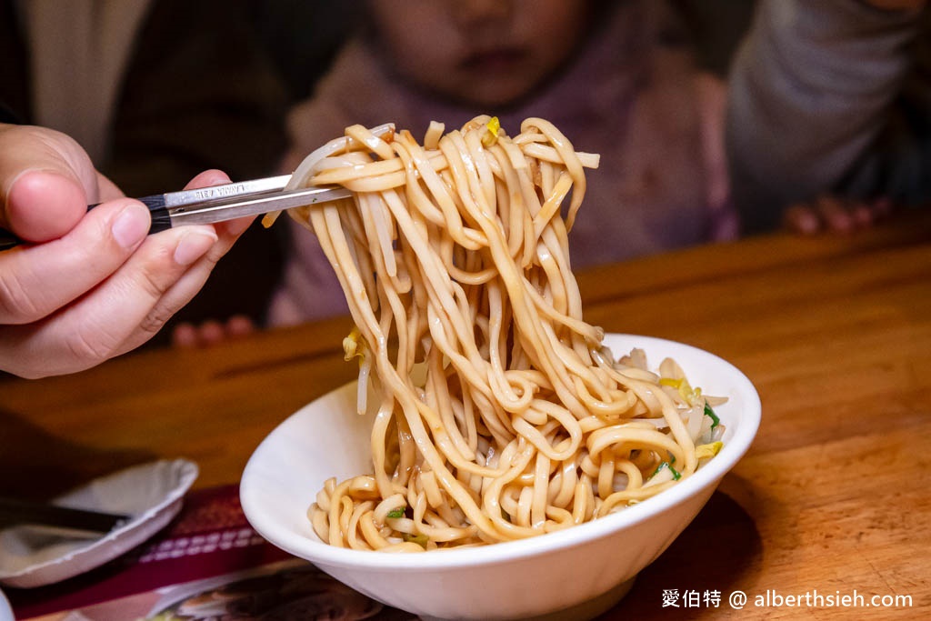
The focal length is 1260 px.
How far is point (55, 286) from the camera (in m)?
0.40
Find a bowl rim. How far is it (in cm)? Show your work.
Position in the image: (518, 545)
Edge pixels: (269, 541), (749, 444)
Apparent span = sqrt((749 - 269)^2 + (541 - 444)^2) = 490 px
Real span: about 14.0 cm
Distance = focal length * real span / apparent span = 1260 * 14.0 / 490 = 36.0 cm
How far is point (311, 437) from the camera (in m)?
0.45
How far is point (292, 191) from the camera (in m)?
0.41
